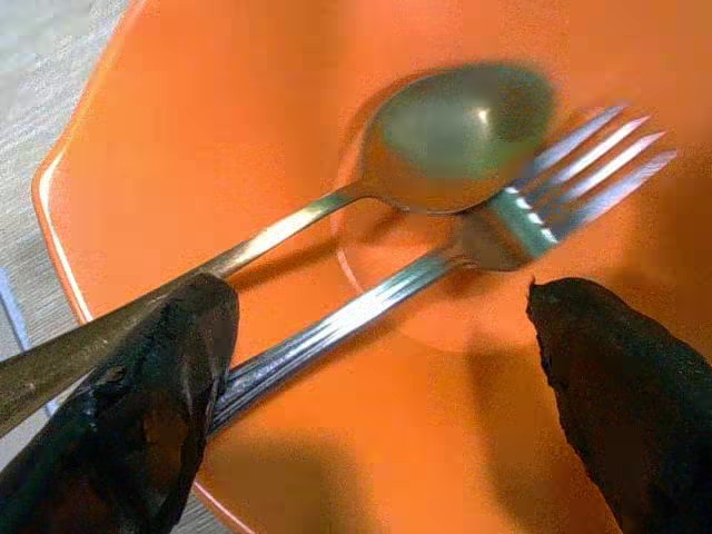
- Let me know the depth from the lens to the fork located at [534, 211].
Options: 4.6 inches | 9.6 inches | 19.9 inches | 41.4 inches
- 4.6 inches
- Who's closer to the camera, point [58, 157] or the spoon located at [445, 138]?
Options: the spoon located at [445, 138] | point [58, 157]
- point [58, 157]
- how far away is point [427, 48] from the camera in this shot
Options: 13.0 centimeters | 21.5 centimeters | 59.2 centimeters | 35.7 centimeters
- 13.0 centimeters
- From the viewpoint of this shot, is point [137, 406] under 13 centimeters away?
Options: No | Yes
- Yes
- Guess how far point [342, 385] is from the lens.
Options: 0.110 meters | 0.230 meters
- 0.110 meters
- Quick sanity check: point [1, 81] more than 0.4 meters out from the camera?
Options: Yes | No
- No
